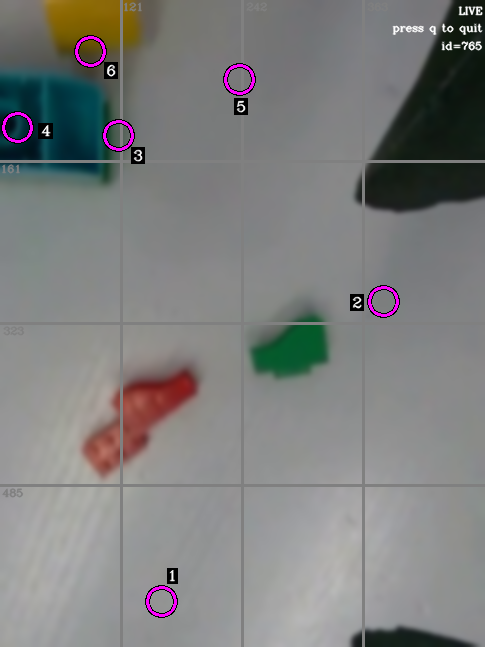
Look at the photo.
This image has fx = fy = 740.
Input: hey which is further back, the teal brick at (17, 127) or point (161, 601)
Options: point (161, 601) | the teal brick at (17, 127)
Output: point (161, 601)
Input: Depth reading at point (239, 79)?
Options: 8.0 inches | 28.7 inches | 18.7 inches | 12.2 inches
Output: 12.2 inches
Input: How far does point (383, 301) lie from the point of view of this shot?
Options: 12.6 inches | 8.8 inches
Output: 12.6 inches
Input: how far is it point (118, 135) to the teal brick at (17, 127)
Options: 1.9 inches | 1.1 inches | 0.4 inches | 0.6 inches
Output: 1.9 inches
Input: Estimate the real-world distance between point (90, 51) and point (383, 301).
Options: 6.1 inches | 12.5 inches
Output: 6.1 inches
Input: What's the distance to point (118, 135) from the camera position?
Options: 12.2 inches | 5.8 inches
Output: 12.2 inches
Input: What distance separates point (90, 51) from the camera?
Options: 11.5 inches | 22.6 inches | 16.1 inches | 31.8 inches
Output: 11.5 inches
